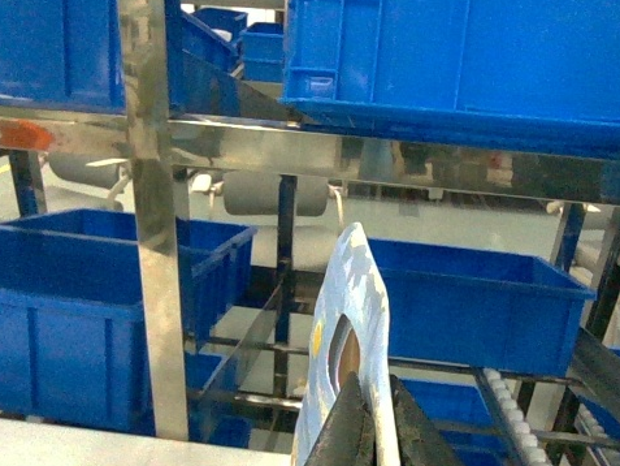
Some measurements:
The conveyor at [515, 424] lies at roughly 0.758 m from the camera.
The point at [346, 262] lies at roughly 0.142 m from the camera.
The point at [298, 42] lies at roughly 0.414 m from the camera.
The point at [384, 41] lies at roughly 0.404 m from the camera.
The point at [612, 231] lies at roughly 1.047 m from the camera.
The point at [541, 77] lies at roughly 0.396 m from the camera.
